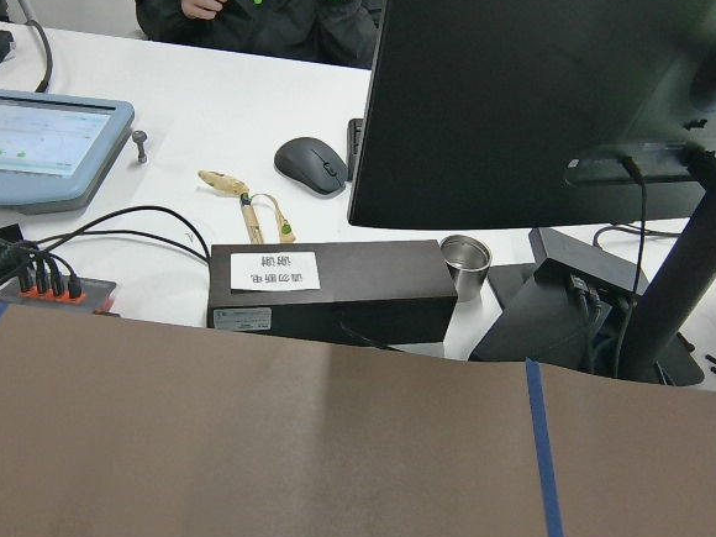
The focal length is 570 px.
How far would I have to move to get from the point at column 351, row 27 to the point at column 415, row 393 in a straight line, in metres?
0.88 metres
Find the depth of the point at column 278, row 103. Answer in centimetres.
88 centimetres
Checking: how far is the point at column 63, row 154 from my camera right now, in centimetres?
68 centimetres
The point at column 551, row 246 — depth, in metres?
0.60 metres
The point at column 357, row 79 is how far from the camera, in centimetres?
97 centimetres
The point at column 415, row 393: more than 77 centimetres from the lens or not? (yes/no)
no
